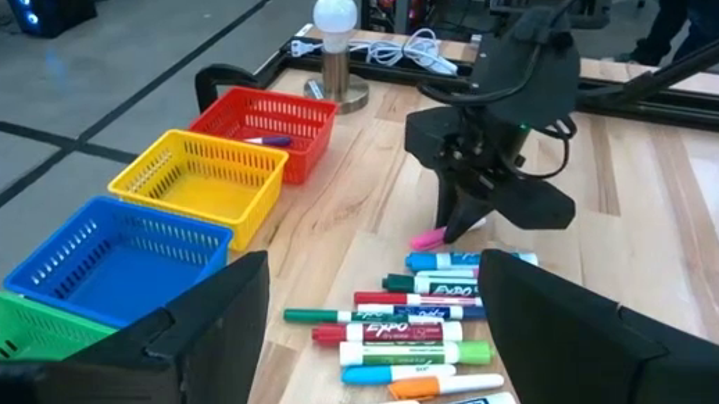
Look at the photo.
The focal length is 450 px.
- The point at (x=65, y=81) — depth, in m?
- 2.456 m
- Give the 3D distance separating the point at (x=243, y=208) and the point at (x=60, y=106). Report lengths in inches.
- 92.5 in
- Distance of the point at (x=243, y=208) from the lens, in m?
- 0.488 m
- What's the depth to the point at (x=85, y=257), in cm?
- 40.7 cm
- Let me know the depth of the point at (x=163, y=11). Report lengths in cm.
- 324.1 cm
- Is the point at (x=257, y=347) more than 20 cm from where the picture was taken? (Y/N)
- N
